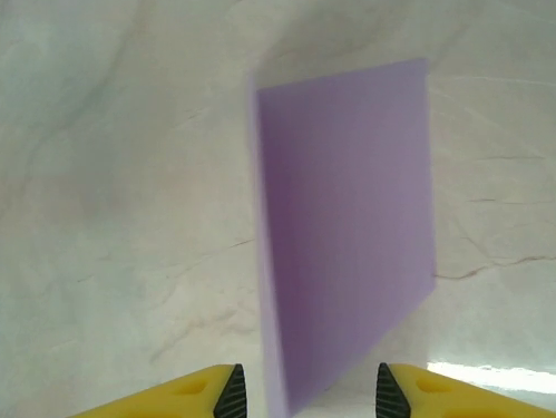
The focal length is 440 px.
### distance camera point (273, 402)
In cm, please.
26.0 centimeters

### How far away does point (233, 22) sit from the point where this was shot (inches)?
9.3 inches

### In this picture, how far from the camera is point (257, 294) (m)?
0.255 meters

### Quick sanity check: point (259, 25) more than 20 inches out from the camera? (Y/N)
N

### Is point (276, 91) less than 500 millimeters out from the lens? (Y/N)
Y

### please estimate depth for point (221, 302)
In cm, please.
27.5 centimeters

